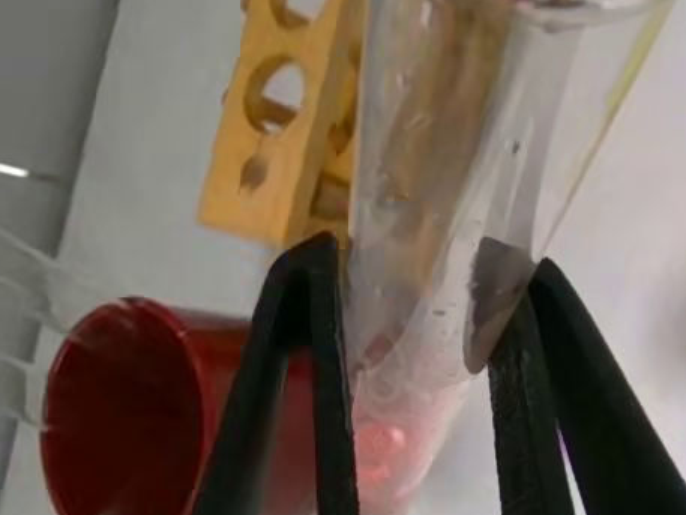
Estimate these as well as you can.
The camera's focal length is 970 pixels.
is the spot at column 81, row 365 behind the spot at column 93, row 143 depth-wise
True or false? Answer: false
Is the spot at column 661, row 131 more in the foreground than the spot at column 5, row 114? True or false? Answer: true
depth from camera for the spot at column 146, row 114
[inches] Reply in plain English. Answer: Relative to the camera, the spot at column 146, row 114 sits at a depth of 17.8 inches.
Between the spot at column 146, row 114 and the spot at column 81, row 365, what's the distance (inches)? Reply in plain English. Answer: Between the spot at column 146, row 114 and the spot at column 81, row 365, the distance is 6.4 inches.
What's the distance from my viewpoint to the spot at column 111, row 290 (inches)? Reply in plain English. Answer: The spot at column 111, row 290 sits 17.8 inches from the camera.
What's the range from the camera to the spot at column 586, row 355 (inches)? Reply in plain English. Answer: The scene depth at the spot at column 586, row 355 is 4.2 inches.
